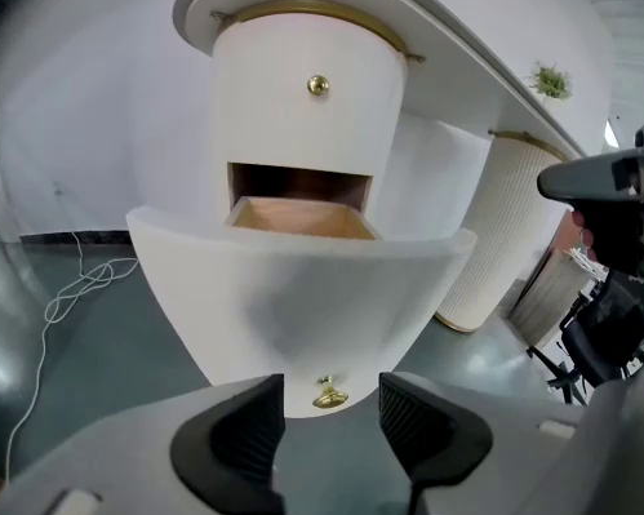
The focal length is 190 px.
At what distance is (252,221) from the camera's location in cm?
38.1

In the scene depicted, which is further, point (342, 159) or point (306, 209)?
point (306, 209)

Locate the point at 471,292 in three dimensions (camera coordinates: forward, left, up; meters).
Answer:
(0.596, -0.552, -0.116)

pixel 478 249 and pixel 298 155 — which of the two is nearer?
pixel 298 155

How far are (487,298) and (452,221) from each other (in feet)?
1.55

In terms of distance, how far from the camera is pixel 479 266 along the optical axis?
1.841 feet

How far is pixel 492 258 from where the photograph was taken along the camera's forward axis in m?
0.53

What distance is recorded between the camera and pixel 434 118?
0.63m

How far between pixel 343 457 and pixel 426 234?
0.99 metres

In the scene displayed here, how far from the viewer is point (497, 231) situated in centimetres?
49.9

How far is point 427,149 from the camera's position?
2.397 ft

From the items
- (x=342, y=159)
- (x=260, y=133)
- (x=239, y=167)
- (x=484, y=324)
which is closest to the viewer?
(x=260, y=133)

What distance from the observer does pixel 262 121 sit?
0.25m

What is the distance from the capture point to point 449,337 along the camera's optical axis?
0.64 m

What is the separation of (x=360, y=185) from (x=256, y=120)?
0.22 m

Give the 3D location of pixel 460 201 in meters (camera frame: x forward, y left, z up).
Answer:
(0.842, -0.685, 0.297)

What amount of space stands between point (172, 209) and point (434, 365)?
1293 millimetres

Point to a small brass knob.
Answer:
(329,394)
